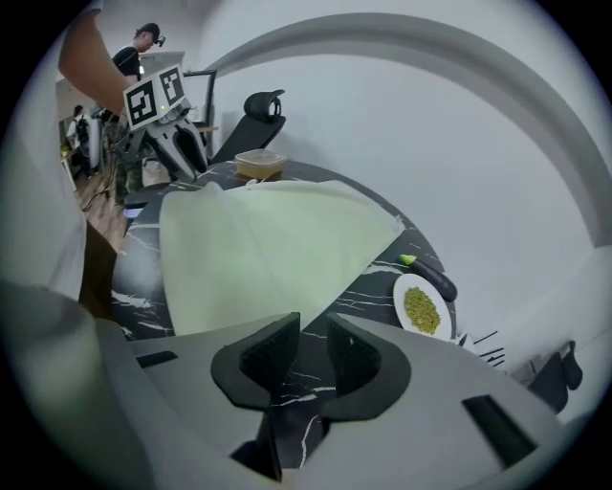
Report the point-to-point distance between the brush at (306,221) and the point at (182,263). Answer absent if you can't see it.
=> absent
